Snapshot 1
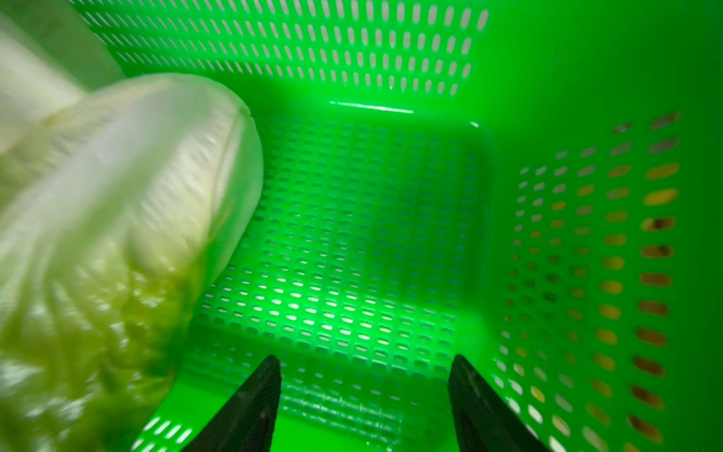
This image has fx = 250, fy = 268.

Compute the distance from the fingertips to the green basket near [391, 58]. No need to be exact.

15 cm

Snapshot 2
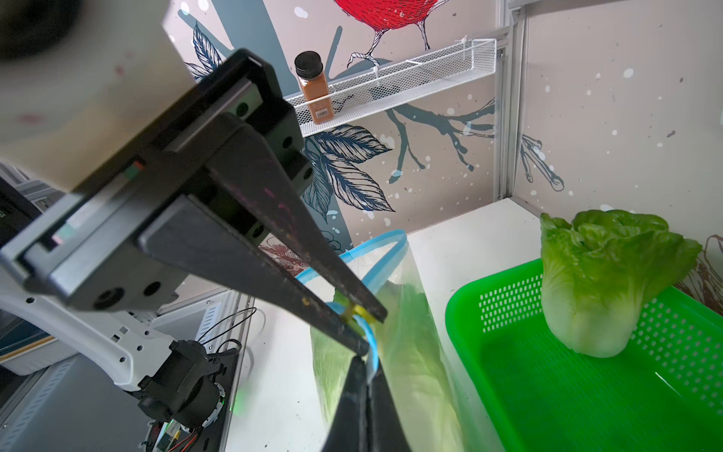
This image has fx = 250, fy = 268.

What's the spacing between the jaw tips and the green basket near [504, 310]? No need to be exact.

38 cm

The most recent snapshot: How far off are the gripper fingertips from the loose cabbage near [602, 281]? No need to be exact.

34 cm

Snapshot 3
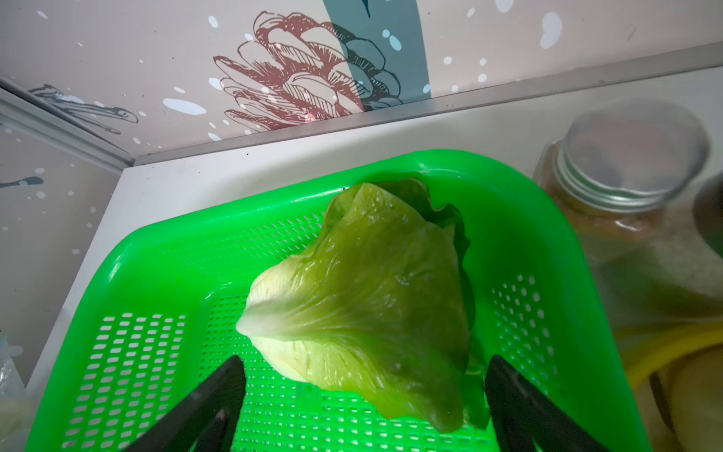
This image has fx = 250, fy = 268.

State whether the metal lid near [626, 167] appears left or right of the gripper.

Right

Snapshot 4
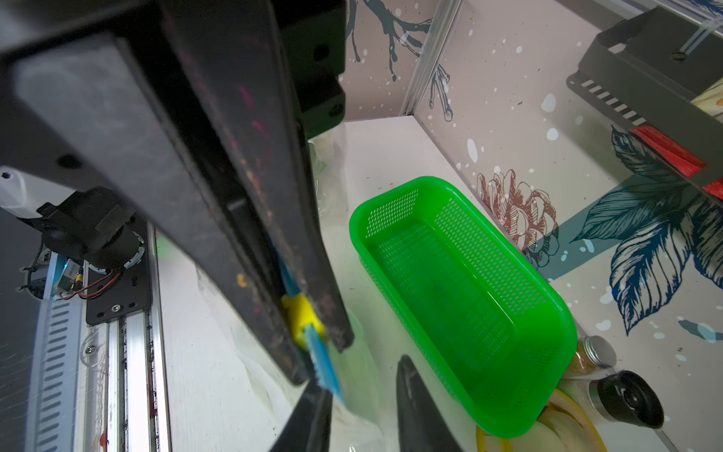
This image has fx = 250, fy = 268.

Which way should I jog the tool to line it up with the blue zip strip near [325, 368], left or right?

Left

